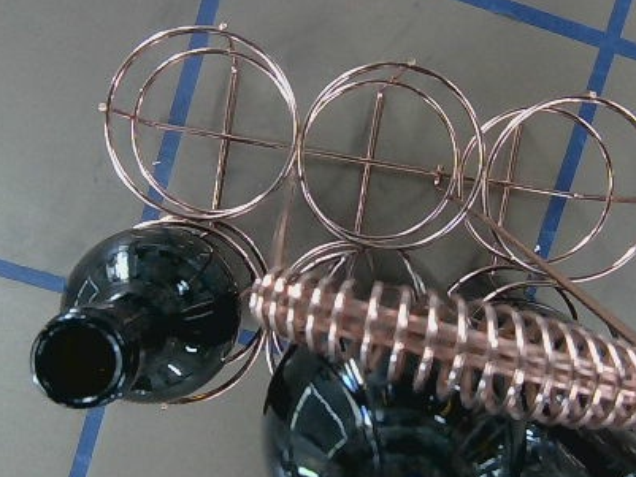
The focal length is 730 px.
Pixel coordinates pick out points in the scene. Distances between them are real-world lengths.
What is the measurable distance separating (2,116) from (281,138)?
163 millimetres

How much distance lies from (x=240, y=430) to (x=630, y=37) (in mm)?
340

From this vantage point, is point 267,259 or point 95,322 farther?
point 267,259

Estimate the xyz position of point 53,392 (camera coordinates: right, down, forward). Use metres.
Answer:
(-0.071, 0.041, 0.198)

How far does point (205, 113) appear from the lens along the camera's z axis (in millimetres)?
441

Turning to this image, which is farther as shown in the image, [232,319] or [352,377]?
[232,319]

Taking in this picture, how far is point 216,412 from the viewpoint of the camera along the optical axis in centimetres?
45.8

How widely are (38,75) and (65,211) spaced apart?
0.081 meters

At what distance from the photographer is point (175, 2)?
435mm

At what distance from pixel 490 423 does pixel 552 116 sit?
30.7cm

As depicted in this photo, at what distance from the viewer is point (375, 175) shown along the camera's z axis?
44.4 cm

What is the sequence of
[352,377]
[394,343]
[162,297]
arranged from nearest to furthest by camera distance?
[394,343] < [352,377] < [162,297]

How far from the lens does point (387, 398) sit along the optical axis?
16.8 cm

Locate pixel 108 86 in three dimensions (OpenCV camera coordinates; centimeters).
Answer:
(-12.2, -8.9, 44.0)

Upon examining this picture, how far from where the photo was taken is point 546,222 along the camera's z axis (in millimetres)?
447

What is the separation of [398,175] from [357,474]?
311 millimetres

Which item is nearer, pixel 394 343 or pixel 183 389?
pixel 394 343

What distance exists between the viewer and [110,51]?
1.437ft

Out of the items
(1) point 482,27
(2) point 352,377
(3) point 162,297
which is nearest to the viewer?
(2) point 352,377

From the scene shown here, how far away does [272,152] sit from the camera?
44.3 centimetres

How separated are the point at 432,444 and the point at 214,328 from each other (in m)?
0.142

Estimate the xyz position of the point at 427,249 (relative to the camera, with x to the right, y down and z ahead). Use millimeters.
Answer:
(67, 7, 446)

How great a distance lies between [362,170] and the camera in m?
0.444
